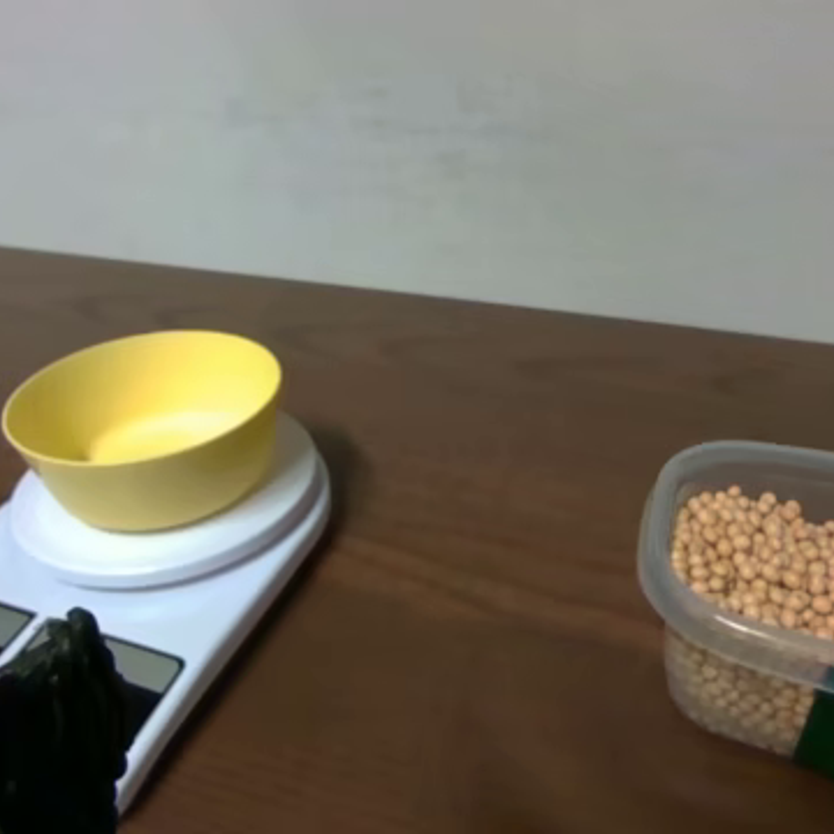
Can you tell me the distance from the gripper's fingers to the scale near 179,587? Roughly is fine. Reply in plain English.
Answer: Right now, the scale is 26 cm from the gripper tips.
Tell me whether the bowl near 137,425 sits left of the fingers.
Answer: yes
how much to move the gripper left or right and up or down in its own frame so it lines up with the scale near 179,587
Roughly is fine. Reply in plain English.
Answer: The sideways and vertical offset from the gripper's axis to the scale near 179,587 is 13 cm left and 13 cm down.
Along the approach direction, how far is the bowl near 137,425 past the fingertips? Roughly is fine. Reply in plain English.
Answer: Along the gripper's pointing direction, the bowl near 137,425 lies ahead of the fingertips by 27 cm.
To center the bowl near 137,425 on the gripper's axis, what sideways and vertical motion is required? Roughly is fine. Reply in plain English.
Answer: The alignment correction needed for the bowl near 137,425 in gripper coordinates is 17 cm left and 9 cm down.
